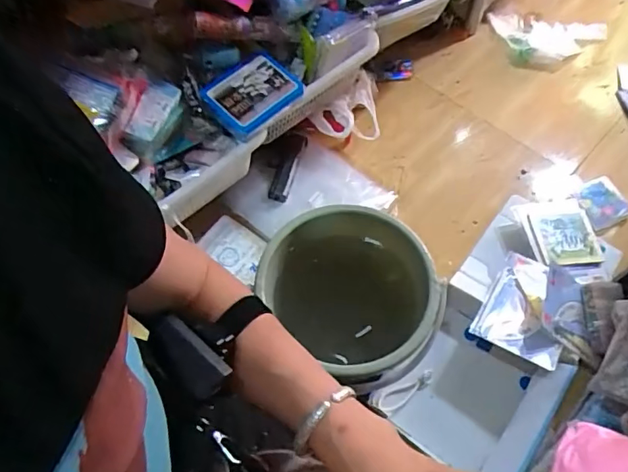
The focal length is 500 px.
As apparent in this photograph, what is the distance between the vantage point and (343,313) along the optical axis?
0.800 meters

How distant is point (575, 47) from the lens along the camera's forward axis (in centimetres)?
129.9

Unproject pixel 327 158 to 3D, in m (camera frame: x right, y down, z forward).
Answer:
(0.028, -0.163, 1.053)

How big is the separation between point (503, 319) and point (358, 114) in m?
0.540

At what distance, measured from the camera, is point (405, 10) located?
0.966 meters

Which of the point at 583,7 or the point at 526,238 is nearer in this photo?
the point at 526,238

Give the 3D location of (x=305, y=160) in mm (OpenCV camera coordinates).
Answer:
(-19, -160, 1058)

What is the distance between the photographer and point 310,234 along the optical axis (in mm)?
779

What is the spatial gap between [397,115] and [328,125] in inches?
8.33

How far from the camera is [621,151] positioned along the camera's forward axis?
3.612 ft

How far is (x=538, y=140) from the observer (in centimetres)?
116.5

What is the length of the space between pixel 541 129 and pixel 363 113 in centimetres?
42.5

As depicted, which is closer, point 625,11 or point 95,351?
point 95,351

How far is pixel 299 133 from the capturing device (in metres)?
1.051

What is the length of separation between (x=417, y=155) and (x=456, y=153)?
0.282 ft

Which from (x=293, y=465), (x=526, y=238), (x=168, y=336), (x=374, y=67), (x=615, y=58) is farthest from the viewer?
(x=615, y=58)

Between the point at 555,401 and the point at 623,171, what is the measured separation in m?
0.572

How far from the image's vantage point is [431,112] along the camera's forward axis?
3.827 ft

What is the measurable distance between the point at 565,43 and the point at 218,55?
0.961 metres

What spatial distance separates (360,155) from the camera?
106.8cm

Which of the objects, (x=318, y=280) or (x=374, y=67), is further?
(x=374, y=67)

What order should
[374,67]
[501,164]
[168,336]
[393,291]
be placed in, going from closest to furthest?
[168,336] < [393,291] < [501,164] < [374,67]

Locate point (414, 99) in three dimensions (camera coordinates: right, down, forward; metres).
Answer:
(0.236, -0.321, 1.174)
